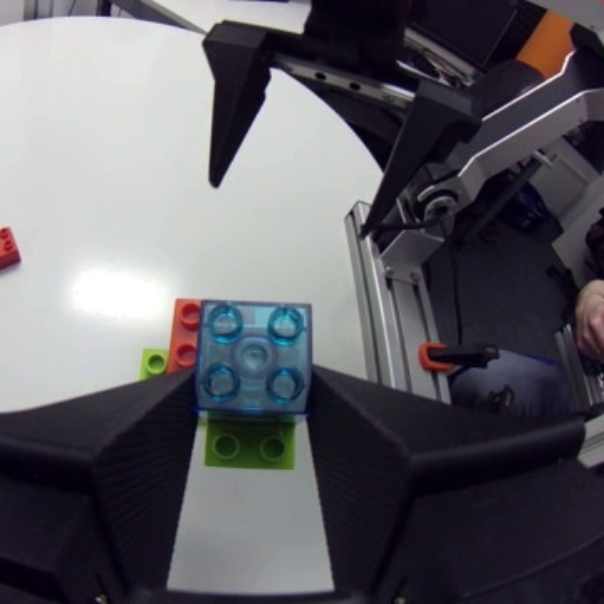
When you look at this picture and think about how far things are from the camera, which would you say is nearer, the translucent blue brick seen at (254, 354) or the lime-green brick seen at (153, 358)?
the translucent blue brick
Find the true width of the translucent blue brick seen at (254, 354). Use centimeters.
around 3.0 centimeters
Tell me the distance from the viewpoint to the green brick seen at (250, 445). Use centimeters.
around 11.1 centimeters
